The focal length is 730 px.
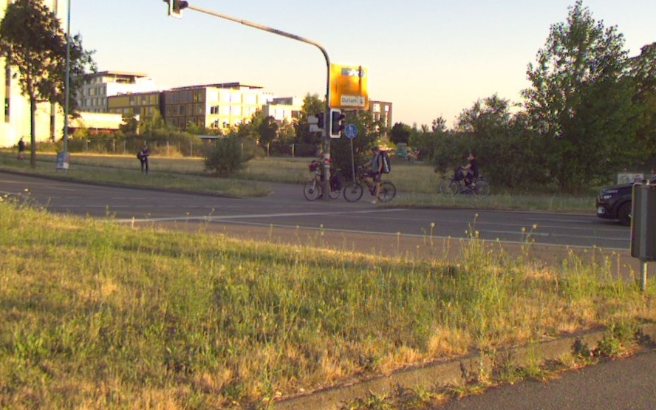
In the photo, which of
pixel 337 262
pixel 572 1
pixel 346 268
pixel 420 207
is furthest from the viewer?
pixel 572 1

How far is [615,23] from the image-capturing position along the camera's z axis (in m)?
30.2

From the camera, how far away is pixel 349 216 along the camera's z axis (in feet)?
61.2

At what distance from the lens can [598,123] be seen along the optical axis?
98.8 feet

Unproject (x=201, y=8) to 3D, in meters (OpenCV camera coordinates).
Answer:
(-3.73, -5.54, 21.04)

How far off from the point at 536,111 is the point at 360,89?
31.5 ft

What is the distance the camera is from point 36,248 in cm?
896

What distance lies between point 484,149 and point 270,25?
11.4m

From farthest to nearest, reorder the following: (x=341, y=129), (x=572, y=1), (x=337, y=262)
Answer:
(x=341, y=129) > (x=572, y=1) > (x=337, y=262)

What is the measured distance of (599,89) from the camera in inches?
1217

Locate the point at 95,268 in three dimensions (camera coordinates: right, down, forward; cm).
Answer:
(-242, 64, 758)

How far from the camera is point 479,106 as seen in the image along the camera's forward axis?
3097 cm

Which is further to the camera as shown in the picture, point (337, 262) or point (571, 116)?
point (571, 116)

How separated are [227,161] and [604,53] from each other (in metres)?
19.3

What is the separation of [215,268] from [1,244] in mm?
3021

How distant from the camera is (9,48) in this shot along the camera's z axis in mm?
40580

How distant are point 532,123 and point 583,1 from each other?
207 inches

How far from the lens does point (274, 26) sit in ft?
77.1

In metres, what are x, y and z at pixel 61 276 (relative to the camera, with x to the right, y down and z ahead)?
(-2.64, 0.68, 7.19)

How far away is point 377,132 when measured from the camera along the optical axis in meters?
33.4

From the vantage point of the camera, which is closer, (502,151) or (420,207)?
(420,207)

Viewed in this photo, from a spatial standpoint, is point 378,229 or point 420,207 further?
point 420,207

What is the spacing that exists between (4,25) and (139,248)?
35.9 meters
